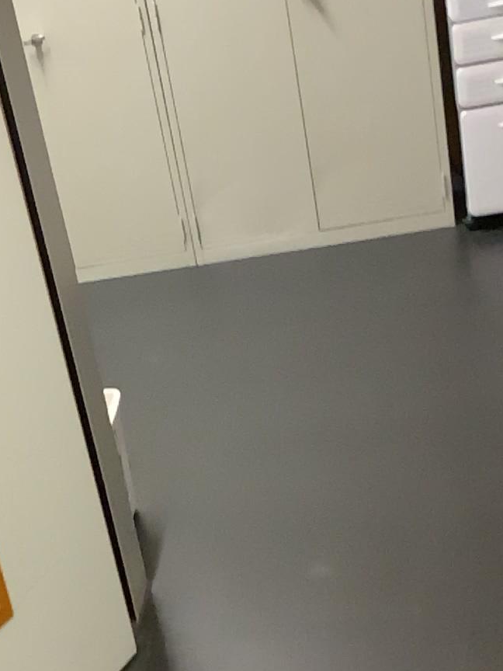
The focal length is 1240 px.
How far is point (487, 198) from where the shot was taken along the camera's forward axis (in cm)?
462

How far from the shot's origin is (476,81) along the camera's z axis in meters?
4.50

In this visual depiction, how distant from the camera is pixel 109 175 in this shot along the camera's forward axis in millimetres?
4830

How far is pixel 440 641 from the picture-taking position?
7.68ft

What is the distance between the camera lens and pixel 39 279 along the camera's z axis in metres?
2.22

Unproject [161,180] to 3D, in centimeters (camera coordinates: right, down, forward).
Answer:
(-35, -60, 483)

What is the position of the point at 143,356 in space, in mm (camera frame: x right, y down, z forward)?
(-353, 66, 4061)

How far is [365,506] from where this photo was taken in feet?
9.42

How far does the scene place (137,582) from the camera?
8.80 feet

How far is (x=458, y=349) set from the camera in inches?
144

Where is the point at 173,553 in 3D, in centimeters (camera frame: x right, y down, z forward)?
(-18, 50, 282)

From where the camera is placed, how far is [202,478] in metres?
3.17
